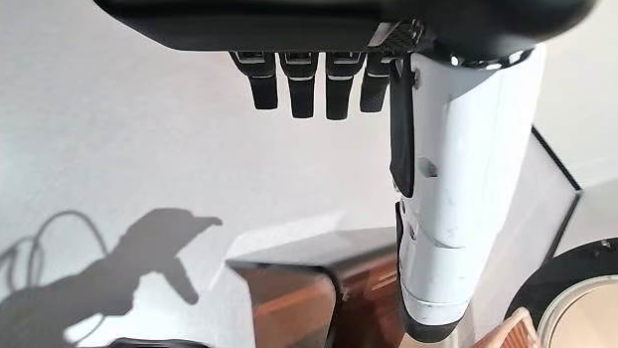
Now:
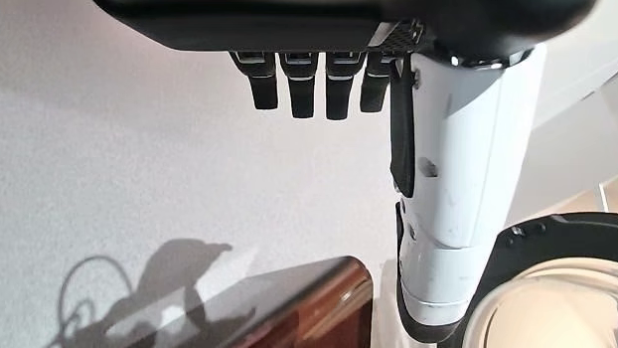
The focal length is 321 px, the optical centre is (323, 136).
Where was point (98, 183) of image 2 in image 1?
[237, 124]
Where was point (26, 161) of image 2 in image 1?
[192, 94]
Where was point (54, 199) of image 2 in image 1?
[208, 128]
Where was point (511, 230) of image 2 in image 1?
[600, 242]
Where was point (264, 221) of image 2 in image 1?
[351, 190]
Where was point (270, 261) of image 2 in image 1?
[352, 225]
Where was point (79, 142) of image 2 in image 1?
[227, 89]
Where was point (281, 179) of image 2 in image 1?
[368, 159]
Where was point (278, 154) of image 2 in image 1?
[368, 137]
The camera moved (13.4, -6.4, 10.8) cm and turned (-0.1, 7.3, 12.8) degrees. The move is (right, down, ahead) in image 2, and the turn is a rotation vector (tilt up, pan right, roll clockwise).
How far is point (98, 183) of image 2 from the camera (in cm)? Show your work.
In image 1: (237, 124)
Lens distortion: small
With the camera's turn undone = (237, 124) rotated by (0.1, -7.3, -12.8) degrees = (191, 148)
Parallax in x = 191 - 98 = 93 px
Pixels from centre = 191 - 323 = -132 px
Depth = (focal length * move right - pixels from centre * move ahead) / parallax = (321 * 13.4 - (-132) * 10.8) / 93 = (4301.4 - (-1425.6)) / 93 = 5727 / 93 = 61.6 cm
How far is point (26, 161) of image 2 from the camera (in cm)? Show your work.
In image 1: (192, 94)
Lens distortion: small
With the camera's turn undone = (192, 94) rotated by (0.1, -7.3, -12.8) degrees = (135, 127)
Parallax in x = 135 - 26 = 109 px
Pixels from centre = 135 - 323 = -188 px
Depth = (focal length * move right - pixels from centre * move ahead) / parallax = (321 * 13.4 - (-188) * 10.8) / 109 = (4301.4 - (-2030.4)) / 109 = 6331.8 / 109 = 58.1 cm
